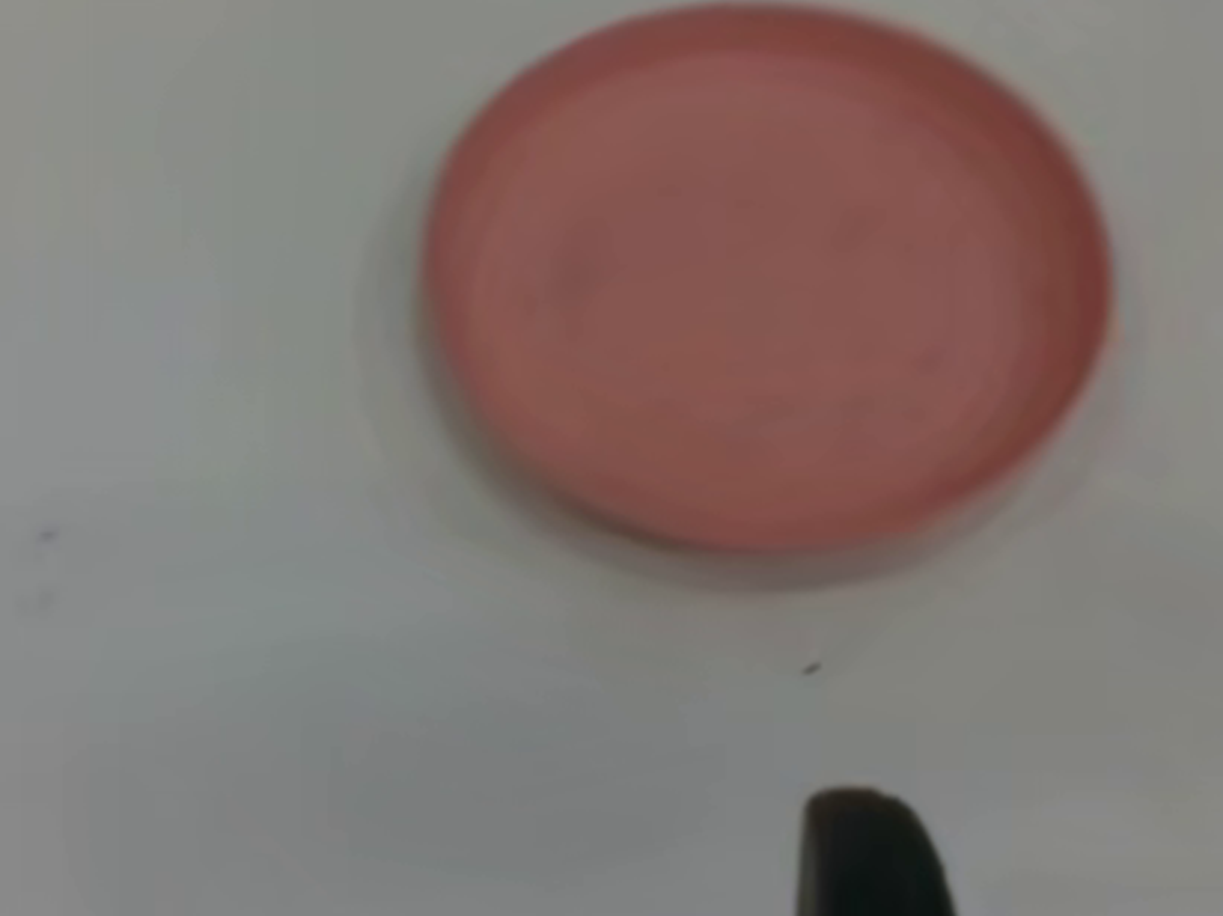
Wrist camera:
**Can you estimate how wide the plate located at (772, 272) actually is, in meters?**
0.200

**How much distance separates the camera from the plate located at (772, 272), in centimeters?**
54.5

